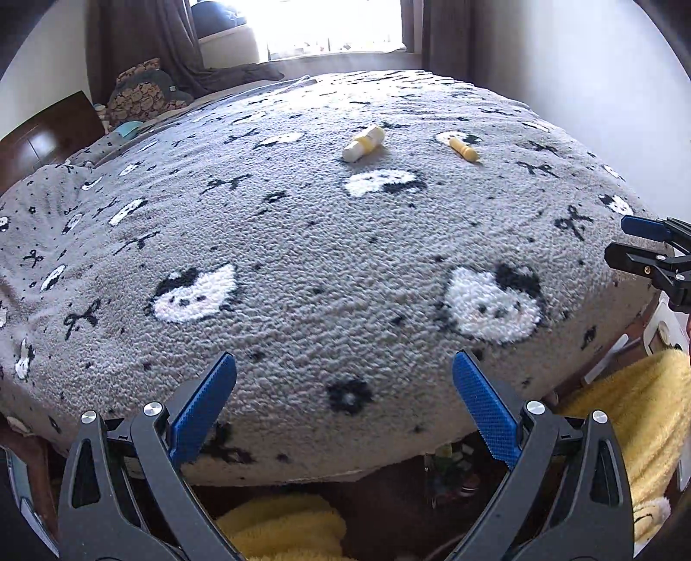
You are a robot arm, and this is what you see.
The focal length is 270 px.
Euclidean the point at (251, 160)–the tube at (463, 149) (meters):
0.326
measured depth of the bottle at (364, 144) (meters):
0.329
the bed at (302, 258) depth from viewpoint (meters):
0.219
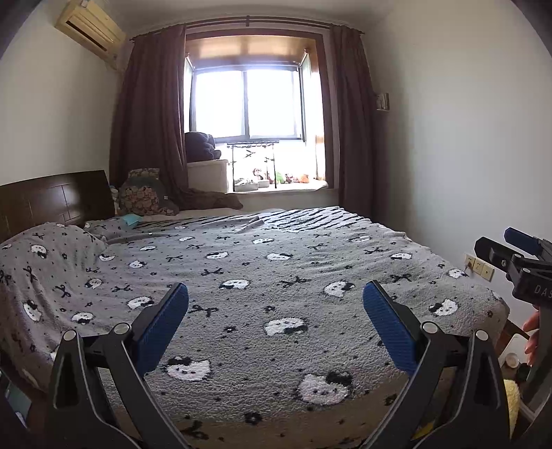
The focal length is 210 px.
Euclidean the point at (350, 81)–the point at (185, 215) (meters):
1.917
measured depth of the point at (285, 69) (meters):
2.265
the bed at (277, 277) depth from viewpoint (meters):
0.663
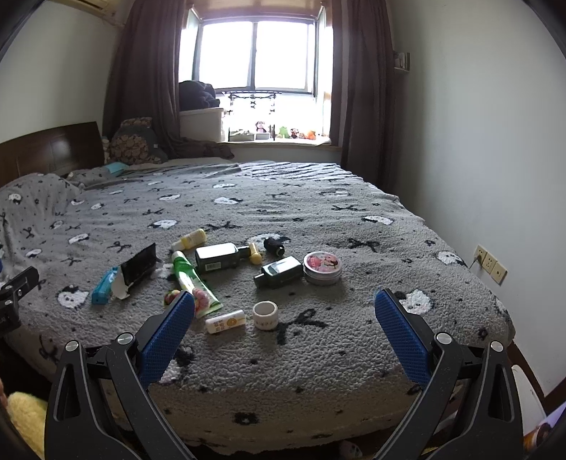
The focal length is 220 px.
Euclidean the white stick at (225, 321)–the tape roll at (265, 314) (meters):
0.054
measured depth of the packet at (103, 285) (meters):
0.283
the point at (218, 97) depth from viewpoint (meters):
1.934
